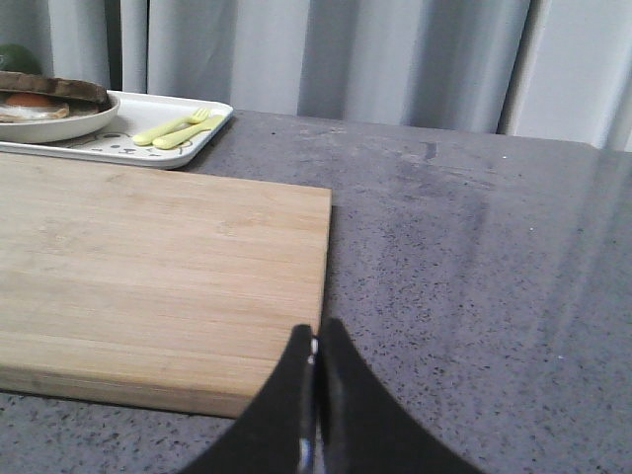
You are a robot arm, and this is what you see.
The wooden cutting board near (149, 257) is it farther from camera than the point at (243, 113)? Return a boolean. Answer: false
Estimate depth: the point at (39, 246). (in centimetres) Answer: The camera is 28.4 cm from the point at (39, 246).
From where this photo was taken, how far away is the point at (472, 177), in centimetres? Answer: Roughly 53.1 cm.
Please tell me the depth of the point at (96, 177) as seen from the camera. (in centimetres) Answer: Approximately 38.8 cm.
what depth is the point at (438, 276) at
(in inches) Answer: Roughly 12.9 in.
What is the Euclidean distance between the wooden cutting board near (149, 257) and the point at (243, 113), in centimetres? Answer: Roughly 46.7 cm.
